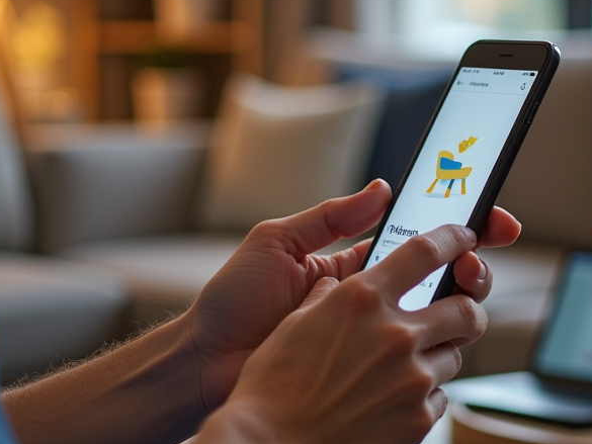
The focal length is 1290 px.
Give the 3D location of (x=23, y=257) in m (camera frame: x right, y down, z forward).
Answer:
(-0.66, 0.09, 3.18)

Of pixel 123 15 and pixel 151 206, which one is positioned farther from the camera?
pixel 123 15

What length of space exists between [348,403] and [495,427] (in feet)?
2.65

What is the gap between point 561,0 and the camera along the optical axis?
4.00 metres

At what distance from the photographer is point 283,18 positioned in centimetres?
431

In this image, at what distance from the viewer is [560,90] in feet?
9.59

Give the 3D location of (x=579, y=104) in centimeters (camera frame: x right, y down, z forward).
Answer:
(64, -27, 289)

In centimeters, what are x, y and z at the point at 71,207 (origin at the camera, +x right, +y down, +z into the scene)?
(-55, -4, 324)

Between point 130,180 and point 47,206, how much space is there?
22cm

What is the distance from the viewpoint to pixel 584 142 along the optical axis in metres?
2.87

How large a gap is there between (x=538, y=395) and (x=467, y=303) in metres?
0.88

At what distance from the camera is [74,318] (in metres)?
2.73

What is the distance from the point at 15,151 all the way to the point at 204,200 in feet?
1.67

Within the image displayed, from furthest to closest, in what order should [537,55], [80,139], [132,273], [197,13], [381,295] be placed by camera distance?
[197,13]
[80,139]
[132,273]
[537,55]
[381,295]

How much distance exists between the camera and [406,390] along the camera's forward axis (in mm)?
676

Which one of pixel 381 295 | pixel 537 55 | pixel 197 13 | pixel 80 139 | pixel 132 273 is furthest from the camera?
pixel 197 13

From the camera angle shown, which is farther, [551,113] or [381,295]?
[551,113]

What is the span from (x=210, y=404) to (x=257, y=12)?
3586mm

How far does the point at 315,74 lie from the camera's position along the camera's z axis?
11.3ft

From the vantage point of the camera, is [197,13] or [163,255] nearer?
[163,255]

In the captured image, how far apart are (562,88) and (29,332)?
1.29m

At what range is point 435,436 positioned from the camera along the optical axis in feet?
5.05

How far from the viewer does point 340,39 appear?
11.9 feet
